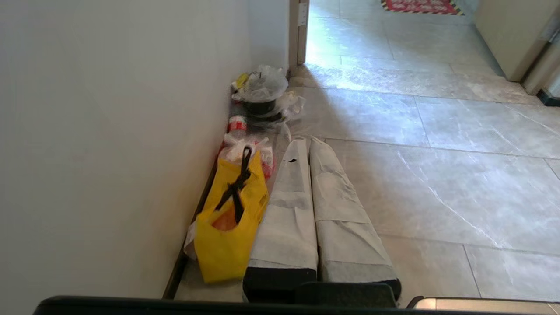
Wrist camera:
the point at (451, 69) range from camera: 1.53 m
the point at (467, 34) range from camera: 1.89 m
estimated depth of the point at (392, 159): 1.04 m
